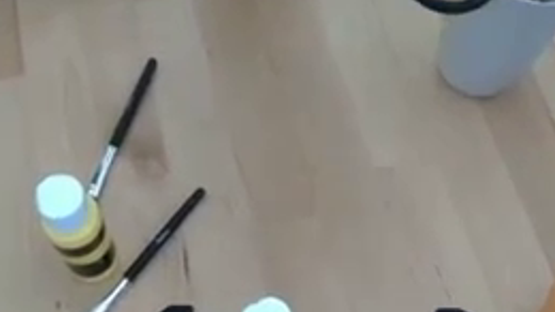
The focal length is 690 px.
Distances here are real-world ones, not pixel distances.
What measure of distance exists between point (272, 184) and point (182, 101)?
96 mm

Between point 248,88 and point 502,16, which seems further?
point 248,88

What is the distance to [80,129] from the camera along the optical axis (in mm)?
510

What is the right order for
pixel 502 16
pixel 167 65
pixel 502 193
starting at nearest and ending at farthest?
pixel 502 16, pixel 502 193, pixel 167 65

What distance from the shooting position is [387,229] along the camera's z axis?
1.574 feet

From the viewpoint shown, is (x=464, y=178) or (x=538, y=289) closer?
(x=538, y=289)

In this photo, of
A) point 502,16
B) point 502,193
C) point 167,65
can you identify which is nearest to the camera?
point 502,16

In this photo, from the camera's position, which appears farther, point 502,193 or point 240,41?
point 240,41

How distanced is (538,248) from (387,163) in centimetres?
11.9

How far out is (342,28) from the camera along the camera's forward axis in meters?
0.562

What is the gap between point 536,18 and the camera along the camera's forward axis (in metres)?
0.434

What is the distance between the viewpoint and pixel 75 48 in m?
0.545

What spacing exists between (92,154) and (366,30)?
23.4 cm

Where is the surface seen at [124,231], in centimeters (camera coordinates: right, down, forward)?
(-10.5, 5.2, 47.1)

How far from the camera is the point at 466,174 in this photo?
0.503 m

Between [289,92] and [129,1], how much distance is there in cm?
15.5

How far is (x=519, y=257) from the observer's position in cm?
47.3

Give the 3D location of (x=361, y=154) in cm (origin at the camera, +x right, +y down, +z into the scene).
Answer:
(6.0, 0.0, 50.7)

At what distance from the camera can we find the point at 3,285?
45.0cm

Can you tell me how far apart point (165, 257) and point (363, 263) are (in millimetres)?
134

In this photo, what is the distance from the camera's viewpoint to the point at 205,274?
0.459 meters

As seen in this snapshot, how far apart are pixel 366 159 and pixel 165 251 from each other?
15.8 cm

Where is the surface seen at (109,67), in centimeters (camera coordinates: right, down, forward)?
(-12.9, -6.7, 53.7)
